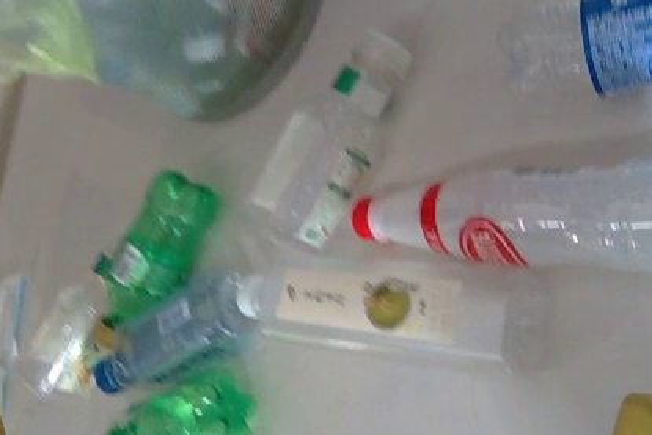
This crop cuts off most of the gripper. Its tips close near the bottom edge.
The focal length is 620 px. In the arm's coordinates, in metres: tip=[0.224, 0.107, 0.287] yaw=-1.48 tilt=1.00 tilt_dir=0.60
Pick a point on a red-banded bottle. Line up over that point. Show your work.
Red-banded bottle: pixel (536, 219)
Where the gripper would land: (648, 432)
Offset right in the image: about -0.026 m
Offset up in the image: about 0.101 m
Image right, in the arm's axes = (cos(yaw), sin(yaw)) = (cos(-1.48), sin(-1.48)) = (0.091, -0.996)
Image up, in the arm's axes = (-sin(yaw), cos(yaw)) = (0.996, 0.091)
Move = offset right * image right + offset up * image up = -0.026 * (0.091, -0.996) + 0.101 * (0.996, 0.091) = (0.098, 0.035) m
Goal = tip + move = (0.224, 0.107) + (0.098, 0.035) = (0.322, 0.142) m
Length of the move = sqrt(0.098^2 + 0.035^2) = 0.104 m
Lined up to begin with (within 0.02 m)? 0.104 >= 0.02, so no
